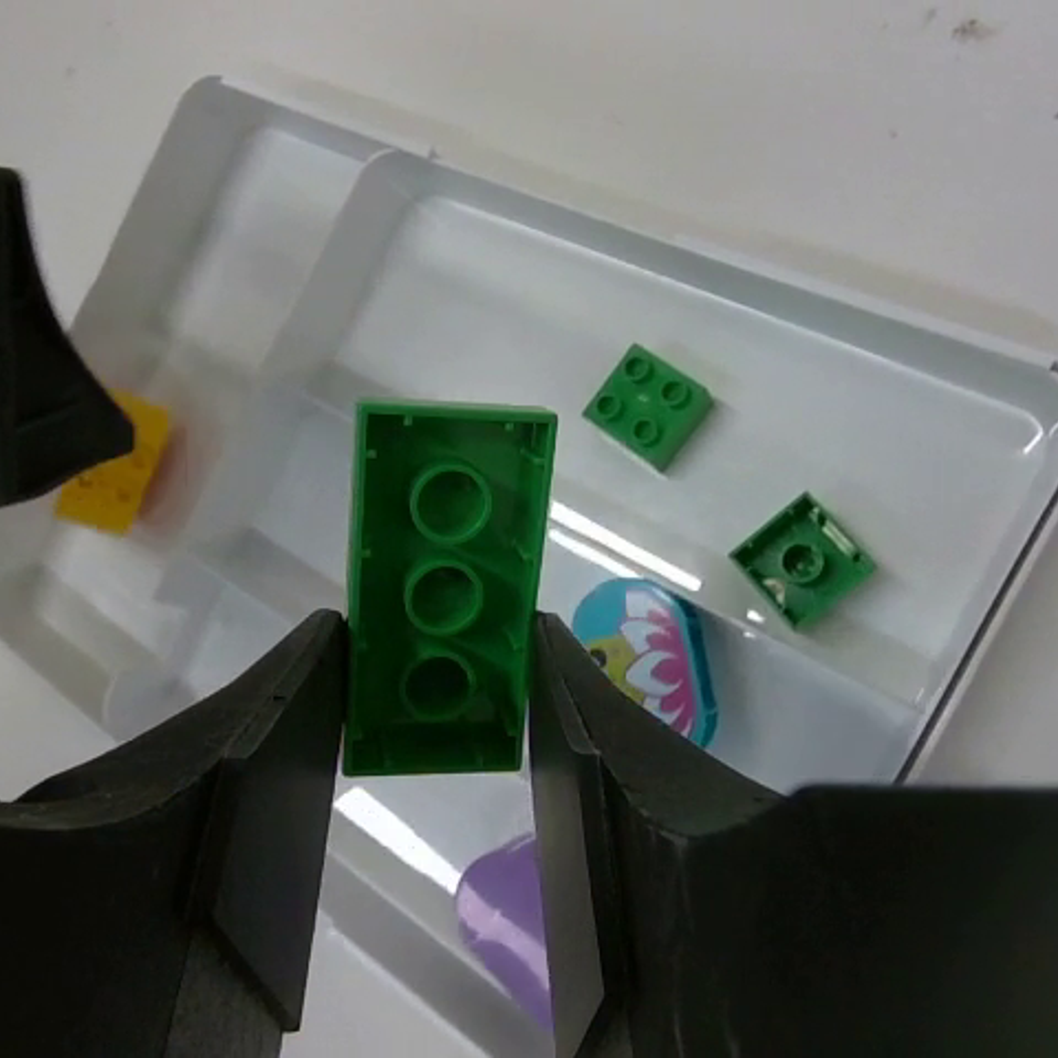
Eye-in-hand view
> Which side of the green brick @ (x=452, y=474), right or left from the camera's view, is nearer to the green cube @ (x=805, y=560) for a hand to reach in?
right
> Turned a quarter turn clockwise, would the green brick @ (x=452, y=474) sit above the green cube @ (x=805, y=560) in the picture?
yes
